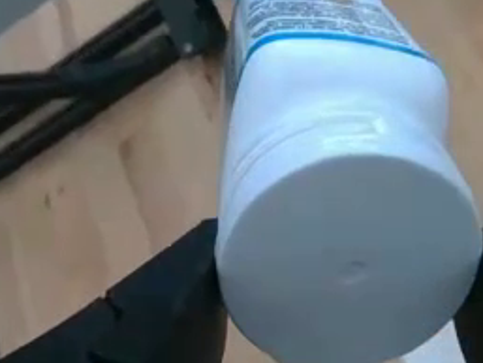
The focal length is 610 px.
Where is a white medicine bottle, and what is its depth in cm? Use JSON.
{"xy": [337, 172], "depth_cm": 8.0}
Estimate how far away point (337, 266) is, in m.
0.086
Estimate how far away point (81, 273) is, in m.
0.548
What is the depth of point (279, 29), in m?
0.102
